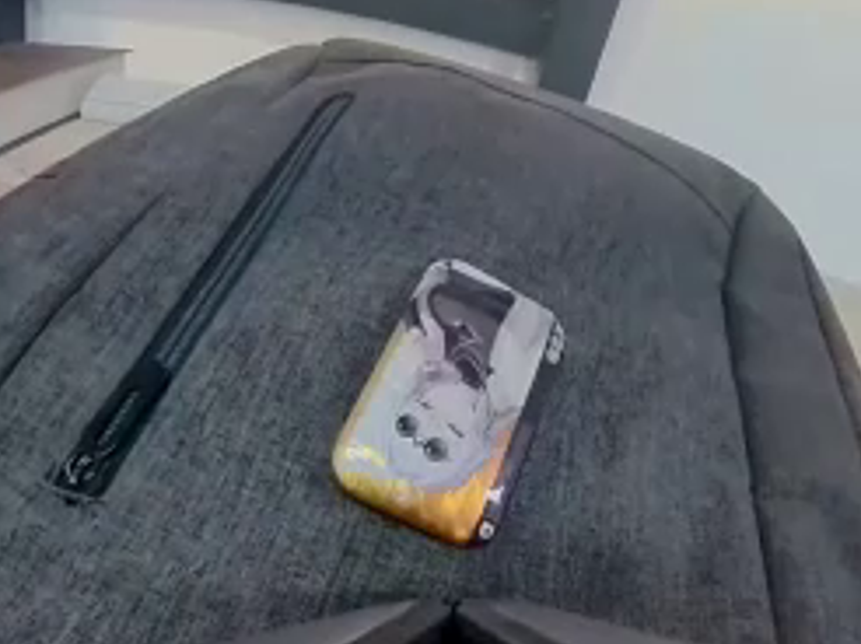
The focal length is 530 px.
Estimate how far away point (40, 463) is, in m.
0.110
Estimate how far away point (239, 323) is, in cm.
13.5
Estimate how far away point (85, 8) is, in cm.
66.5
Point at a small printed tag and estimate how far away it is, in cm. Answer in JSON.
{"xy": [449, 407], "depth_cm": 13.2}
